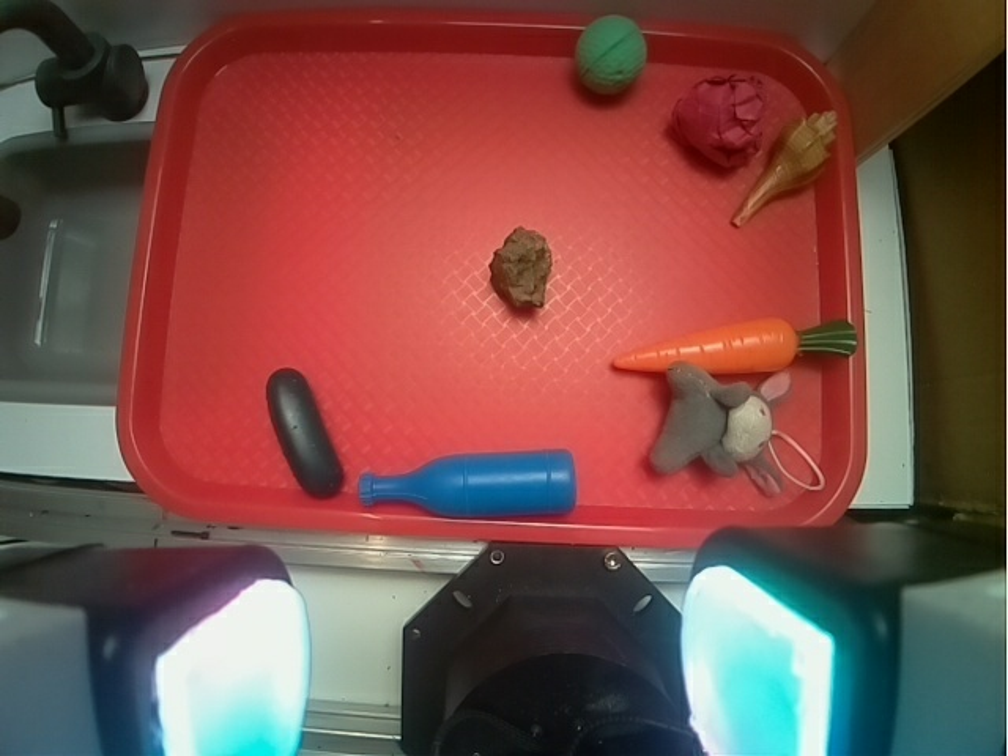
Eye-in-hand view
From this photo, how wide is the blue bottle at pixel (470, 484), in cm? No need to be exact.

approximately 3cm

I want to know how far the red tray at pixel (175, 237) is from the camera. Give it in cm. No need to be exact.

approximately 33cm

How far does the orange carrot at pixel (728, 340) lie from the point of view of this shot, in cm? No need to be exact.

approximately 30cm

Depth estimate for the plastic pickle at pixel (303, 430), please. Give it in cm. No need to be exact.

approximately 29cm

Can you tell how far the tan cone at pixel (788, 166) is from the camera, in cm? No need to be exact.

approximately 30cm

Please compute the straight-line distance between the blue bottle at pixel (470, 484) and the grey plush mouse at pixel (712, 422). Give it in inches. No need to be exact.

approximately 5in

